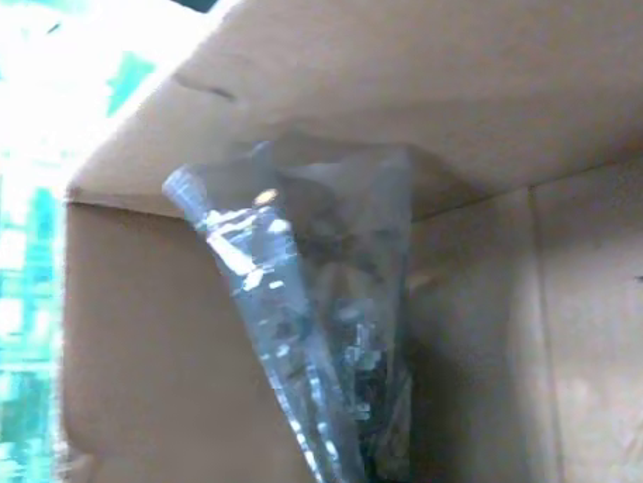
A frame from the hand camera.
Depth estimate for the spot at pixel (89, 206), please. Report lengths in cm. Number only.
23.3
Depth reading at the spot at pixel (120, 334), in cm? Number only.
23.0
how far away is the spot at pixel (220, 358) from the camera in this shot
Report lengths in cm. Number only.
25.6
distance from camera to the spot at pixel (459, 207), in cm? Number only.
25.8
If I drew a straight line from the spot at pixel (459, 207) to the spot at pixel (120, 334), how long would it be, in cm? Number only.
16.0
